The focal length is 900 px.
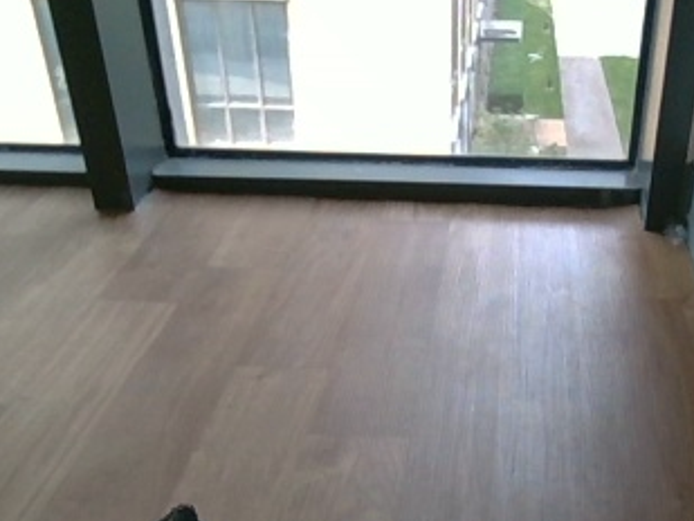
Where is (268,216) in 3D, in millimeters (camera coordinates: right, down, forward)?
(-117, -65, 1448)

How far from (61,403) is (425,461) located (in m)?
0.402

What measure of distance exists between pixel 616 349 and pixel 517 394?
15.3 centimetres

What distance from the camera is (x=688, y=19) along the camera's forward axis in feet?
3.695

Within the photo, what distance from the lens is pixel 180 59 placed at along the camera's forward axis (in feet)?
5.179

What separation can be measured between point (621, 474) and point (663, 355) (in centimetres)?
23.1

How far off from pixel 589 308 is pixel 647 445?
11.59 inches

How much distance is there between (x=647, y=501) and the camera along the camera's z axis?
30.17 inches

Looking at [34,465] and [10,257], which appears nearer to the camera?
[34,465]

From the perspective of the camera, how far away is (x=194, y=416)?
0.947 m

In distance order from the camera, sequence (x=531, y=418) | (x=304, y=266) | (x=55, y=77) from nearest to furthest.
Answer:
(x=531, y=418) → (x=304, y=266) → (x=55, y=77)

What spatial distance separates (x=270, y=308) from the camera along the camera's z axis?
1.164 m

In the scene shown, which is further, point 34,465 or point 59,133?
point 59,133

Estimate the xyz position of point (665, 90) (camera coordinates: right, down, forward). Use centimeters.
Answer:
(42.9, -22.9, 118.4)

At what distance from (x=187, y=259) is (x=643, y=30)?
76.8 centimetres

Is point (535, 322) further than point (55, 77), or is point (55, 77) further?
point (55, 77)

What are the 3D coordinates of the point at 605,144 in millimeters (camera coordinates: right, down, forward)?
(432, -194, 1477)

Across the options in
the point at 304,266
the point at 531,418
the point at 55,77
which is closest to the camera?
the point at 531,418

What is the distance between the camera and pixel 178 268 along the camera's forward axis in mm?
1289

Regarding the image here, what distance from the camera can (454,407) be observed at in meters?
0.922

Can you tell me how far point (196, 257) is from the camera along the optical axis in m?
1.326

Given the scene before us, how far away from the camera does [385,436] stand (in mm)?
887

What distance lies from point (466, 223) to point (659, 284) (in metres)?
0.333
